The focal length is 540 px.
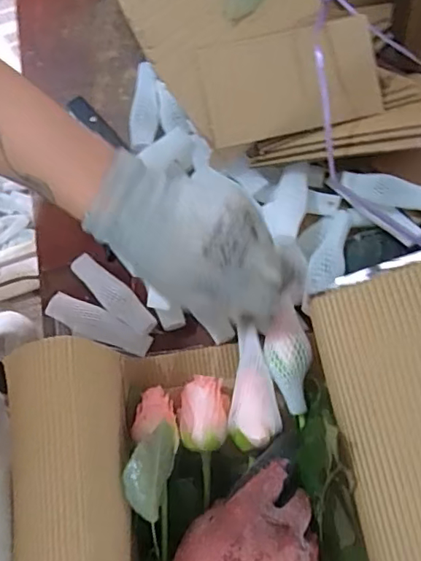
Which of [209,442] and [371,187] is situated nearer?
[209,442]

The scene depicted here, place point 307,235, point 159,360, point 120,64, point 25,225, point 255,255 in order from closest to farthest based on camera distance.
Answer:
point 255,255
point 159,360
point 307,235
point 120,64
point 25,225

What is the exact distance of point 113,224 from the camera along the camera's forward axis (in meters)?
0.337

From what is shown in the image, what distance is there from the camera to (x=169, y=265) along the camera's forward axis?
0.338 m

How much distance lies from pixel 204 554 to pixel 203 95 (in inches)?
12.97

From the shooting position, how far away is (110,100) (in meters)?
0.542

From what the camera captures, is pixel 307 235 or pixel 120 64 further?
pixel 120 64

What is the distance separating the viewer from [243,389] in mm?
360

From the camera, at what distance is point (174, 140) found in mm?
482

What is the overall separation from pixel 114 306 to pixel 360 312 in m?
0.247

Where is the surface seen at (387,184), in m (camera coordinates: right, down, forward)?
(0.142, -0.077, 0.425)

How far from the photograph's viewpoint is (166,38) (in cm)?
43.3

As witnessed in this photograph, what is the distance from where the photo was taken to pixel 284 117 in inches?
16.92

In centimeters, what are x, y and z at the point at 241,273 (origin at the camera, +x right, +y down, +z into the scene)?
(1.9, -0.4, 32.5)

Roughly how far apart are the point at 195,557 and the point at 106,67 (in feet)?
1.508

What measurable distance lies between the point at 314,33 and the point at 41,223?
11.26 inches

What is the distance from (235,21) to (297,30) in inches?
2.00

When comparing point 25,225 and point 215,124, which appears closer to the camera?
point 215,124

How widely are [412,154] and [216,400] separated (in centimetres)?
25.9

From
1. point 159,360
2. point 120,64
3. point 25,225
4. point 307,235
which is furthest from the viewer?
point 25,225

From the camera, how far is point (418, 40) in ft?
1.662

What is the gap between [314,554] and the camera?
31.3cm

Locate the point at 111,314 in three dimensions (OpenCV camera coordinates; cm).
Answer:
(-8.5, 2.9, 46.0)
